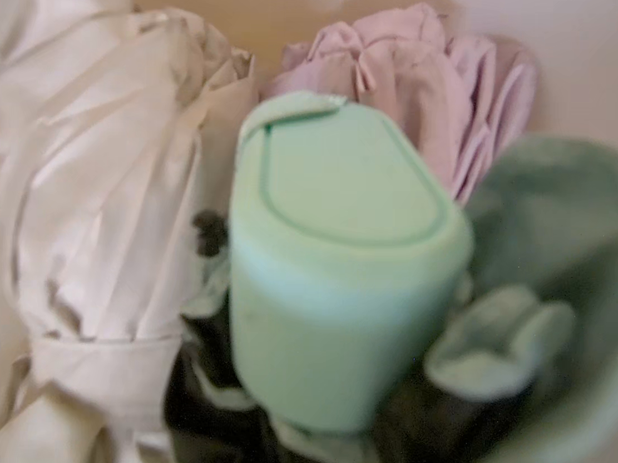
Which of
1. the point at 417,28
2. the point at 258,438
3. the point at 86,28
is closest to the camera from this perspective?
the point at 258,438

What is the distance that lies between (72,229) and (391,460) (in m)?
0.08

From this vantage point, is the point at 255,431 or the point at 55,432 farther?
the point at 55,432

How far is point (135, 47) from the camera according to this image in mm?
87

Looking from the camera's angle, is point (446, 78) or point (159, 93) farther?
point (446, 78)

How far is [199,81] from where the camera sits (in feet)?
0.31

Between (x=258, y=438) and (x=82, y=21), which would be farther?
(x=82, y=21)

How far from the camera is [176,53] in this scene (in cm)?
8.9

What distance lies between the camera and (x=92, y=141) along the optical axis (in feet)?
0.28

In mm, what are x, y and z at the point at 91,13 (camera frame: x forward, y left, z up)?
(92, 54, 50)

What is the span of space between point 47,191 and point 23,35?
0.107 feet

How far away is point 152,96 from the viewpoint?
0.280 feet

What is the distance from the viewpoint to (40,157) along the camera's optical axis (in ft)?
0.28

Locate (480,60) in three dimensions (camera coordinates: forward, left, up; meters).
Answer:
(0.108, -0.048, 0.044)

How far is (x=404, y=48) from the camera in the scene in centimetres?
11.0

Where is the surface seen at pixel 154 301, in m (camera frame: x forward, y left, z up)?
(0.087, 0.036, -0.016)

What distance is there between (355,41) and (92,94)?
7.2cm

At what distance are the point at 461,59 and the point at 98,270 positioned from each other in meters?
0.11

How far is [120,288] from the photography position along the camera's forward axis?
8.6cm

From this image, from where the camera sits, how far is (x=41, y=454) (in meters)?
0.09

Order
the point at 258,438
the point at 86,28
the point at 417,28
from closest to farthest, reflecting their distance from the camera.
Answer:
1. the point at 258,438
2. the point at 86,28
3. the point at 417,28
